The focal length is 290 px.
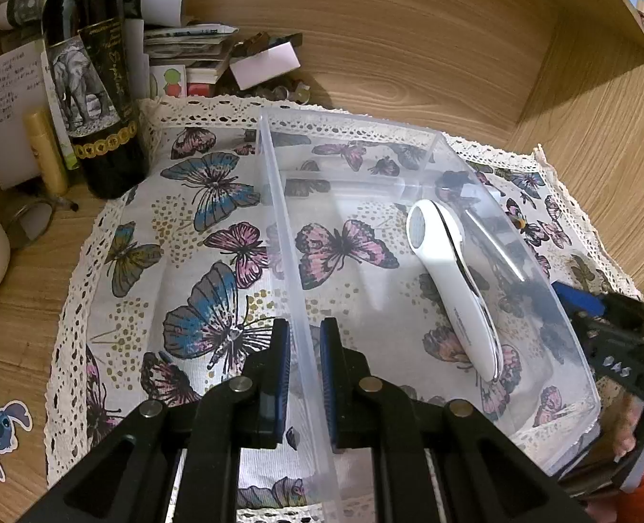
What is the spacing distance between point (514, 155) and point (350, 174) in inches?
13.85

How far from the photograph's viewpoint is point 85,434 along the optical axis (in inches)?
4.02

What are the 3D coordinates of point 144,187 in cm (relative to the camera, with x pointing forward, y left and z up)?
(21.8, 15.6, 6.5)

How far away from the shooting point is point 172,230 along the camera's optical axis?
0.201m

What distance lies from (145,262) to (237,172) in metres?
0.117

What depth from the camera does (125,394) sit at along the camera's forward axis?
0.124 m

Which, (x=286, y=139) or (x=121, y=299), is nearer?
(x=121, y=299)

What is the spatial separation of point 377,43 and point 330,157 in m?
0.233

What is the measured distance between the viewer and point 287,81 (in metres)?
0.307

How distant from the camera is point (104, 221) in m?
0.198

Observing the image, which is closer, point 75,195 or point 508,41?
point 75,195

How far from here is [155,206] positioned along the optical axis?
0.210m

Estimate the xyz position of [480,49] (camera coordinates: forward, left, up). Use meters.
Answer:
(0.317, -0.253, 0.325)

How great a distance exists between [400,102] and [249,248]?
1.125 feet

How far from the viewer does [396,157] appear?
244 millimetres

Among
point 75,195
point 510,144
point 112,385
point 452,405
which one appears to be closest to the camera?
point 452,405

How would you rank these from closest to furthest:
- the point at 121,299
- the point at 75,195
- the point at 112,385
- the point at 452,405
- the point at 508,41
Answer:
the point at 452,405 < the point at 112,385 < the point at 121,299 < the point at 75,195 < the point at 508,41

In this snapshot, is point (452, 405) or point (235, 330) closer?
point (452, 405)

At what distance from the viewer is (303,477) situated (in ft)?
0.395

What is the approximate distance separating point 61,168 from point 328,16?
14.10 inches

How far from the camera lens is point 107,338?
0.451 feet

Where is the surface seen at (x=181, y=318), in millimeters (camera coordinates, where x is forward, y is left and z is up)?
(159, 84, -35)

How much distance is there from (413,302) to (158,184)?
0.753ft
